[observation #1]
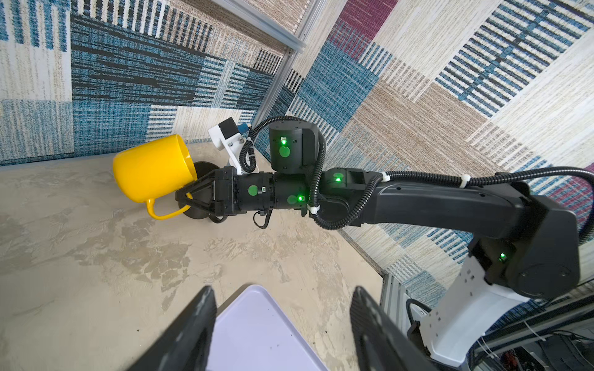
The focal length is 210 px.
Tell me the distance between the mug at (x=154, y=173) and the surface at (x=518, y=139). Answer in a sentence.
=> The mug at (x=154, y=173) and the surface at (x=518, y=139) sit about 796 millimetres from each other.
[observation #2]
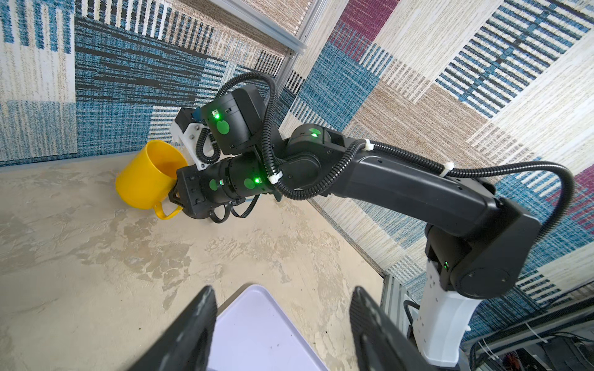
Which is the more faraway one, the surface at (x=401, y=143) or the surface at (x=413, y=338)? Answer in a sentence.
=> Of the surface at (x=401, y=143) and the surface at (x=413, y=338), the camera is farther from the surface at (x=401, y=143).
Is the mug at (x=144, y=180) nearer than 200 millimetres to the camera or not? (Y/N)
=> N
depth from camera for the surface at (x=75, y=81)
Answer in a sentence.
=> From the lens, the surface at (x=75, y=81) is about 361 millimetres away.
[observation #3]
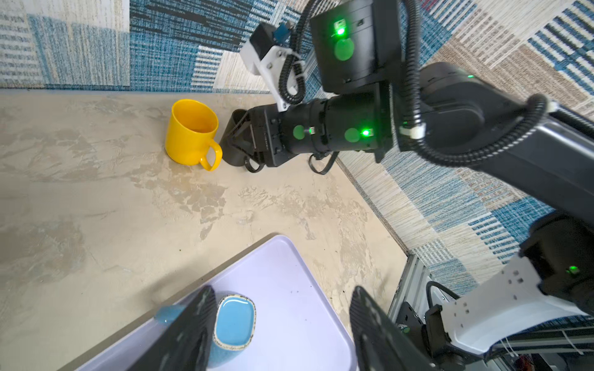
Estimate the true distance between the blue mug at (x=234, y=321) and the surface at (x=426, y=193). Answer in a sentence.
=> The straight-line distance between the blue mug at (x=234, y=321) and the surface at (x=426, y=193) is 662 millimetres.
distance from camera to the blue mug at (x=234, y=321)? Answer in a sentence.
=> Along the camera's viewing axis, the blue mug at (x=234, y=321) is 230 millimetres out.
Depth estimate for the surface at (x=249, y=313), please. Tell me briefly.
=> The depth of the surface at (x=249, y=313) is 241 millimetres.
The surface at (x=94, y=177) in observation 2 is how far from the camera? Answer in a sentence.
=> In camera coordinates, the surface at (x=94, y=177) in observation 2 has a depth of 414 millimetres.
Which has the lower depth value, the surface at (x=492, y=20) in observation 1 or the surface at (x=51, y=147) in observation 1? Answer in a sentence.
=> Comparing the surface at (x=492, y=20) in observation 1 and the surface at (x=51, y=147) in observation 1, the smaller distance from the camera belongs to the surface at (x=51, y=147) in observation 1.
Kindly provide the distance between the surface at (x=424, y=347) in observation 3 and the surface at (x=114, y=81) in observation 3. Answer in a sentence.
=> Between the surface at (x=424, y=347) in observation 3 and the surface at (x=114, y=81) in observation 3, the distance is 802 millimetres.
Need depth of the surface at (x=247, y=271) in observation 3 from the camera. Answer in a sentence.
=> The estimated depth of the surface at (x=247, y=271) in observation 3 from the camera is 370 millimetres.
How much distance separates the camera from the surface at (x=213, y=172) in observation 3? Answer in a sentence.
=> The camera is separated from the surface at (x=213, y=172) in observation 3 by 446 millimetres.
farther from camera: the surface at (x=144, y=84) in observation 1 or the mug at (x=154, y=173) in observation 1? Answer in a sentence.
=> Between the surface at (x=144, y=84) in observation 1 and the mug at (x=154, y=173) in observation 1, the object deeper in the scene is the surface at (x=144, y=84) in observation 1.
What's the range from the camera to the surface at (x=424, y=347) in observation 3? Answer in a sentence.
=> The camera's distance to the surface at (x=424, y=347) in observation 3 comes out to 410 millimetres.
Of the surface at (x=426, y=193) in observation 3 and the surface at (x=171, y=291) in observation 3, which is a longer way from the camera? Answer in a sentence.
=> Of the pair the surface at (x=426, y=193) in observation 3 and the surface at (x=171, y=291) in observation 3, the one farther out is the surface at (x=426, y=193) in observation 3.
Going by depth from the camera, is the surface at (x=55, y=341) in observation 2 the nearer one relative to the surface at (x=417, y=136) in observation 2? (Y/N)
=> Y
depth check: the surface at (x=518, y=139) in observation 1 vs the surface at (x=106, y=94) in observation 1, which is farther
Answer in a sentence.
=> From the camera's viewpoint, the farther of the surface at (x=518, y=139) in observation 1 and the surface at (x=106, y=94) in observation 1 is the surface at (x=518, y=139) in observation 1.
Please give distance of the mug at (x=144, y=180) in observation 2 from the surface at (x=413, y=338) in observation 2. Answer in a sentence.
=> The straight-line distance between the mug at (x=144, y=180) in observation 2 and the surface at (x=413, y=338) in observation 2 is 504 millimetres.
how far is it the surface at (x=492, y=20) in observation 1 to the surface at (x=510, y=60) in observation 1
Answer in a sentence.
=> A string stretched from the surface at (x=492, y=20) in observation 1 to the surface at (x=510, y=60) in observation 1 would measure 97 millimetres.
